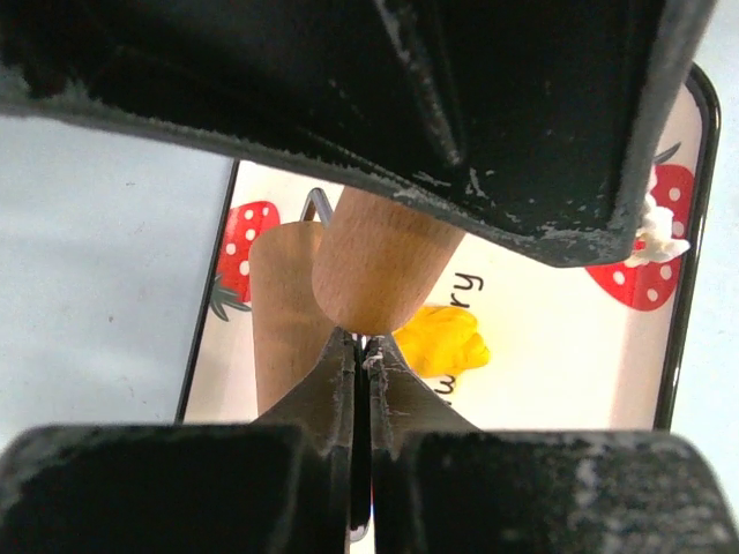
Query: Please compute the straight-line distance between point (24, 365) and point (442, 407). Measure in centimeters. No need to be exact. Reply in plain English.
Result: Looks like 43 centimeters.
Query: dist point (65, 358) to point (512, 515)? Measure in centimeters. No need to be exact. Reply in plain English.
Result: Somewhere around 43 centimeters.
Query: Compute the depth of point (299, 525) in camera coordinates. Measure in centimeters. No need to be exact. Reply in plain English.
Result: Close to 4 centimeters.
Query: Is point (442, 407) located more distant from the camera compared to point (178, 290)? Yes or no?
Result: No.
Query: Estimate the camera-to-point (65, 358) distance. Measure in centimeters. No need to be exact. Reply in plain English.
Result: 38 centimeters or so.
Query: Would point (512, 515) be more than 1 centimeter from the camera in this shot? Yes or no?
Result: Yes.
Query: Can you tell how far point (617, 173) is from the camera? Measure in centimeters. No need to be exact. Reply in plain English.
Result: Maybe 6 centimeters.
